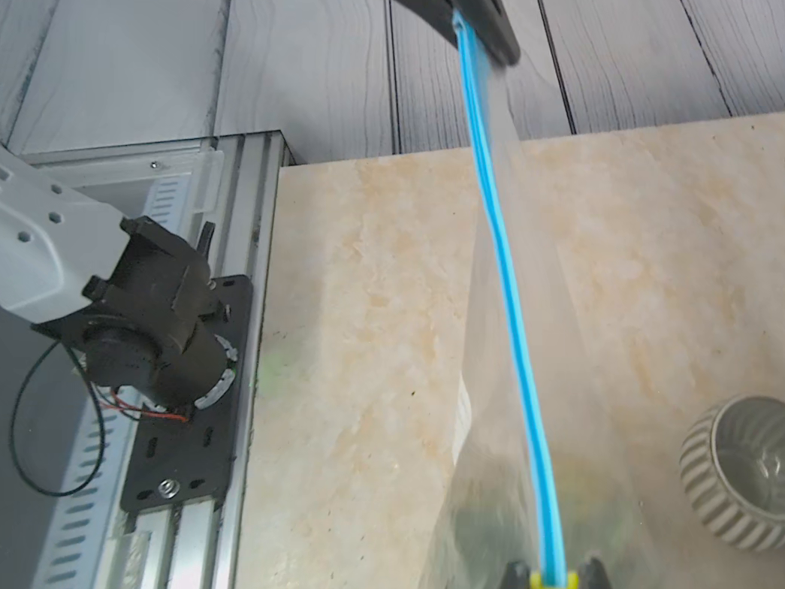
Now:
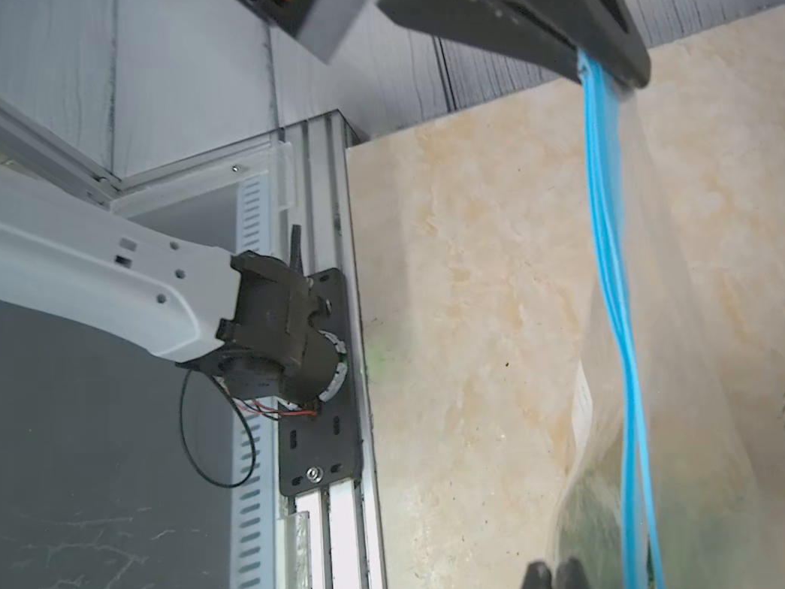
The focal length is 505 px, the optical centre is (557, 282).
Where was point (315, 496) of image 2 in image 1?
[162, 515]
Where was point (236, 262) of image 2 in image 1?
[127, 224]
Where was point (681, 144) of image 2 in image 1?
[609, 215]
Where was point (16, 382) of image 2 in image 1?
out of view
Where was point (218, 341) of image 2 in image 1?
[84, 299]
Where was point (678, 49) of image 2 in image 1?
[613, 139]
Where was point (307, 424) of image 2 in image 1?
[173, 431]
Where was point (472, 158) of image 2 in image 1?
[409, 195]
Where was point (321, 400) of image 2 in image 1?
[196, 406]
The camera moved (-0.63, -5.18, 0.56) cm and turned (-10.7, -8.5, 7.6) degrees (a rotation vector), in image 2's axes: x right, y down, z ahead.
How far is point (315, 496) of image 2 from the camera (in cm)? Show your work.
In image 1: (162, 515)
Lens distortion: small, but non-square pixels can throw off triangulation
Depth ≈ 43.4 cm
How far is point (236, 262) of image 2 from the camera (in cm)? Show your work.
In image 1: (127, 224)
Lens distortion: small
Corrected for the turn = (127, 224) rotated by (10.7, 8.5, -7.6) degrees = (224, 186)
Disparity in y = 186 − 262 = -76 px
Pixels from centre = 186 − 282 = -96 px
Depth = (focal length × move down − pixels from centre × move ahead) / disparity = (505 × (-5.18) − (-96) × 0.56) / (-76) = (-2615.9 − (-53.76)) / (-76) = -2562.14 / (-76) = 33.7 cm
